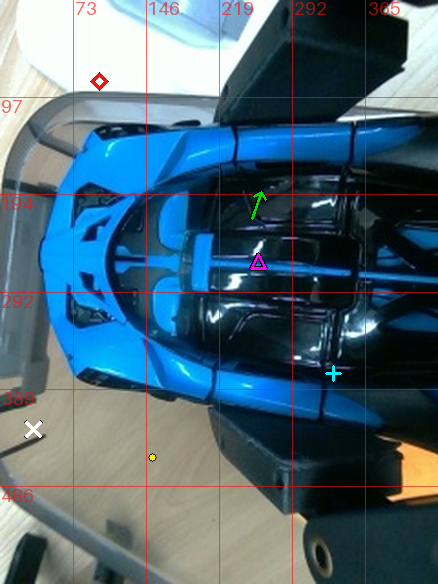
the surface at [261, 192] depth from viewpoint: 8.7 cm
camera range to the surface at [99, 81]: 29.3 cm
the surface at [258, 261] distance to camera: 8.5 cm
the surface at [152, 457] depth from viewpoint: 28.6 cm
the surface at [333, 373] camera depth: 8.1 cm
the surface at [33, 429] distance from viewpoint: 18.2 cm
